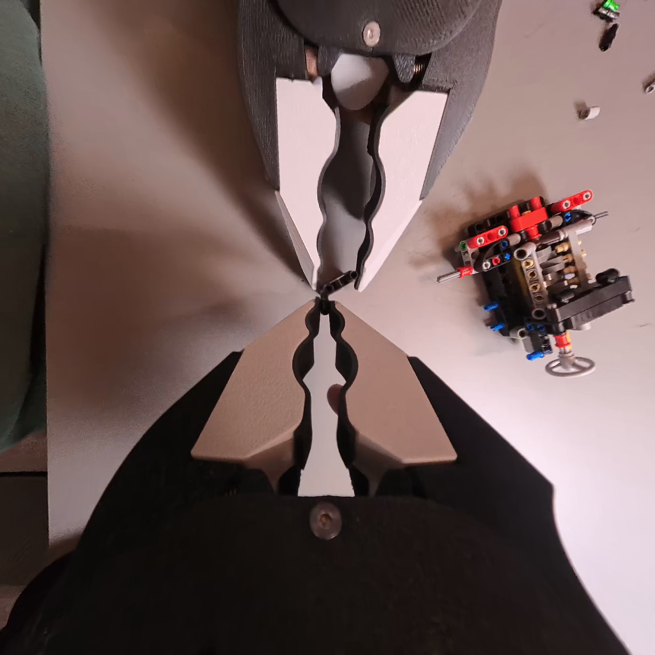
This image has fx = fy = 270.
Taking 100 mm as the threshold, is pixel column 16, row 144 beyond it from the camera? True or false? True
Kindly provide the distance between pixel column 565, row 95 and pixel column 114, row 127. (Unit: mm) 312 mm
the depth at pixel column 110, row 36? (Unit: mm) 167 mm
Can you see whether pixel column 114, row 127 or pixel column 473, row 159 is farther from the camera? Pixel column 473, row 159
